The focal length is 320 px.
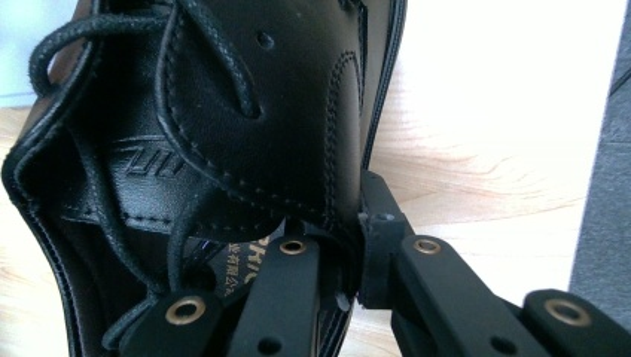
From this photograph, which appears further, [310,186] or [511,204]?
[511,204]

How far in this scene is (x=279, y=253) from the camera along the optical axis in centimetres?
7.4

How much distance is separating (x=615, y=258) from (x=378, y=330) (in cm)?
92.8

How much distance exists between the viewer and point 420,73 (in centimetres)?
20.1

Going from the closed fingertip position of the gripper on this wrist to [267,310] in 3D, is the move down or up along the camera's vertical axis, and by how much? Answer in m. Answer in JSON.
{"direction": "down", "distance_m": 0.017}

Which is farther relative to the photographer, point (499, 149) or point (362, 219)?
point (499, 149)

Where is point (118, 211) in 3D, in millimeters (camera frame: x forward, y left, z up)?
(72, 44, -8)

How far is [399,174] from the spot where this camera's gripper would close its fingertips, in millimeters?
120

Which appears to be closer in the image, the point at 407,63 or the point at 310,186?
the point at 310,186

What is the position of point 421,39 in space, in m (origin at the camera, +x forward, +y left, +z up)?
(0.196, -0.065, 0.085)

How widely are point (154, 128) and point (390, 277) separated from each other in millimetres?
66

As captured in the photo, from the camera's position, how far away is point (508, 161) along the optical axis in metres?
0.198

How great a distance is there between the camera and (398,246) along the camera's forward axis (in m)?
0.082

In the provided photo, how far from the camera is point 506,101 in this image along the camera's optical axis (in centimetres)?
19.0

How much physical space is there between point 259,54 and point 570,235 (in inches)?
8.61

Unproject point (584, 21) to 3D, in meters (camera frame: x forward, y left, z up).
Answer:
(0.170, -0.142, 0.083)

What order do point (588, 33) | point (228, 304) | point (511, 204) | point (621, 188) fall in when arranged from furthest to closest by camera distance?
point (621, 188) > point (511, 204) > point (588, 33) > point (228, 304)

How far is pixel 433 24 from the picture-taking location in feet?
0.631

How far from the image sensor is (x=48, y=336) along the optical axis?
14.54 inches

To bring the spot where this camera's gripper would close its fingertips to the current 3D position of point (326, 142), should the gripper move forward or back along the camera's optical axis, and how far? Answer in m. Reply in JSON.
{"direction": "back", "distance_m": 0.032}

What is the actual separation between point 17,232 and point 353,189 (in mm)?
427

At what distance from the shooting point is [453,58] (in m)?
0.193

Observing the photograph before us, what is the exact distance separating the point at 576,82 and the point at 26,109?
42.7 centimetres

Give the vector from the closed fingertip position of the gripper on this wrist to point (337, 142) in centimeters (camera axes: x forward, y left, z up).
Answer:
(-3.0, 0.3, 1.6)

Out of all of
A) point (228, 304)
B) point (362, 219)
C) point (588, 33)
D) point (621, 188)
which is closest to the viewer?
point (228, 304)

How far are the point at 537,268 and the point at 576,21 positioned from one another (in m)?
0.145

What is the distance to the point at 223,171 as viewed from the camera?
0.064m
